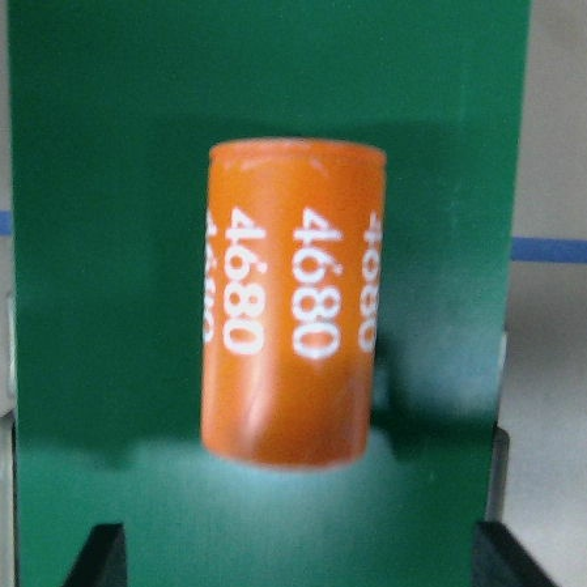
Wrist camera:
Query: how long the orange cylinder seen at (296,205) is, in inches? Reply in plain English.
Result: The real-world length of the orange cylinder seen at (296,205) comes to approximately 3.1 in.
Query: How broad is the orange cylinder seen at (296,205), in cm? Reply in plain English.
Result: To grasp the orange cylinder seen at (296,205), the gripper must open about 4.4 cm.
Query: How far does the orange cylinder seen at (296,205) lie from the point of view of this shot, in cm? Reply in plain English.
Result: The estimated depth of the orange cylinder seen at (296,205) from the camera is 14.1 cm.
